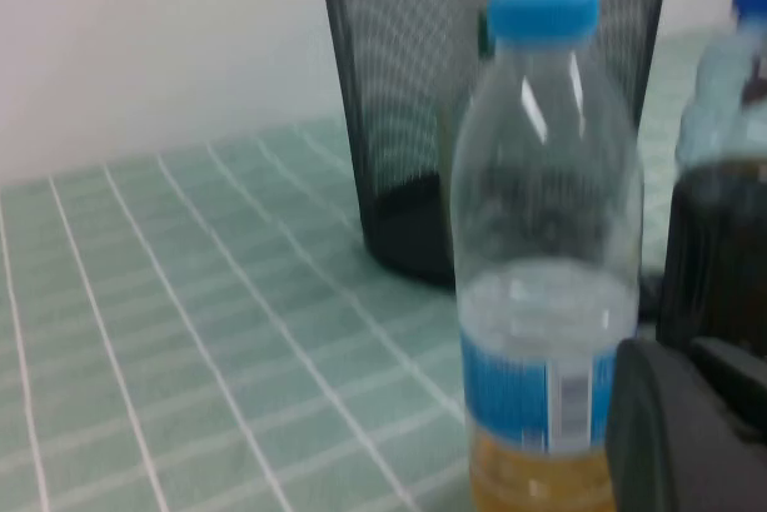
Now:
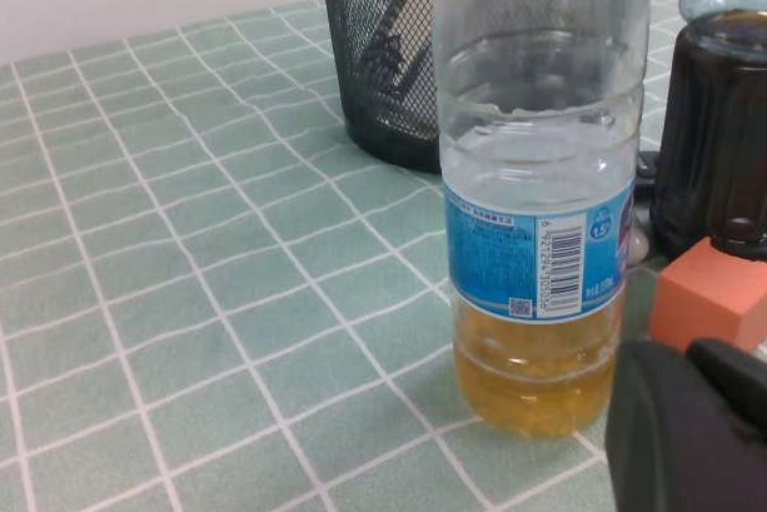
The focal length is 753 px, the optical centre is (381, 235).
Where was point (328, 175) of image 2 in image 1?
[348, 290]
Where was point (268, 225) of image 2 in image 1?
[290, 340]
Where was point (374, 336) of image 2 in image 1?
[393, 454]
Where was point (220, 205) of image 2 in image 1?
[246, 319]
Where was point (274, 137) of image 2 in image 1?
[297, 252]
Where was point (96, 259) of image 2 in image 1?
[126, 368]
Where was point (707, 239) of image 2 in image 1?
hidden
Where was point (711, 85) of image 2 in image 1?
[706, 229]
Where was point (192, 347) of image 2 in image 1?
[216, 462]
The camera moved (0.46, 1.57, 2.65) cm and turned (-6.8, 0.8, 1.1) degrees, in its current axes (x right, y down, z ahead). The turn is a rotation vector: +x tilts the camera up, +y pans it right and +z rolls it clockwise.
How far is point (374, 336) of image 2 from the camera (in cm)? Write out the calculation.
In image 1: (393, 454)
Lens distortion: small
With the camera's turn undone = (393, 454) rotated by (6.8, -0.8, -1.1) degrees = (386, 360)
Parallax in y = 360 - 336 = 24 px
Pixels from centre = 360 - 235 = 125 px
Depth = (focal length * move down - pixels from centre * move ahead) / parallax = (753 * 1.57 - 125 * 2.65) / 24 = (1182.21 - 331.25) / 24 = 850.96 / 24 = 35.5 cm
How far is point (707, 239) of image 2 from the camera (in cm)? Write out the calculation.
In image 1: hidden, so can't triangulate
Depth by eye ~ 32.8 cm
